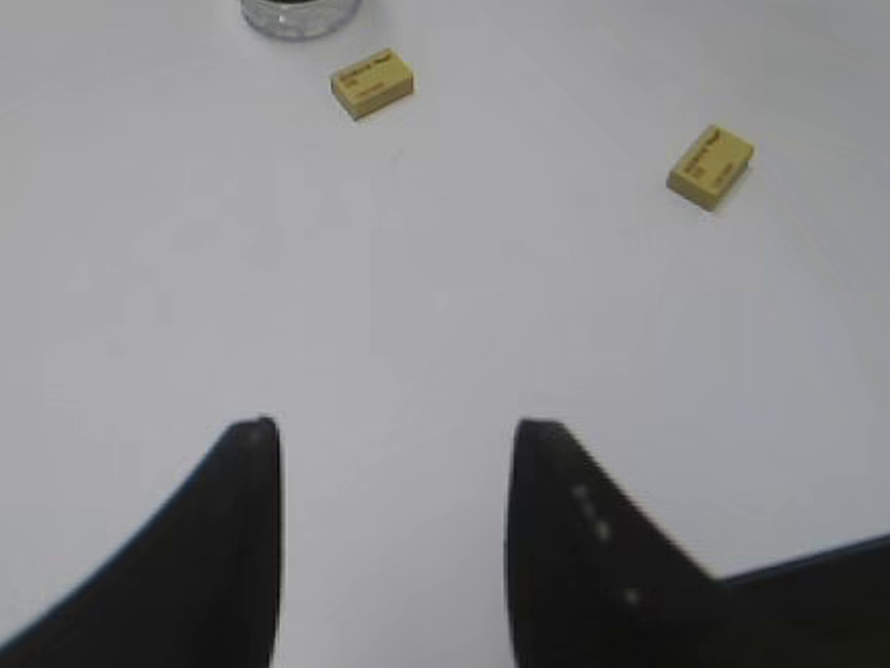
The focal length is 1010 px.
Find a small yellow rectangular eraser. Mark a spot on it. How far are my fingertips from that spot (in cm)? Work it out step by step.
Where the fingertips would meet: pixel (390, 492), depth ≈ 12.0 cm
Small yellow rectangular eraser: pixel (710, 167), depth ≈ 41.1 cm
Ahead = object depth − fingertip depth = 41.1 − 12.0 = 29.1 cm
Right of the fingertips ≈ 13.5 cm
Down from the fingertips ≈ -5.6 cm
Total distance = √(ahead² + right² + down²) = √(29.1² + 13.5² + (-5.6)²) = 32.6 cm
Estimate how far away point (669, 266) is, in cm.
39.7
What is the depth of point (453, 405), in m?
0.364
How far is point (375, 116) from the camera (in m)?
0.445
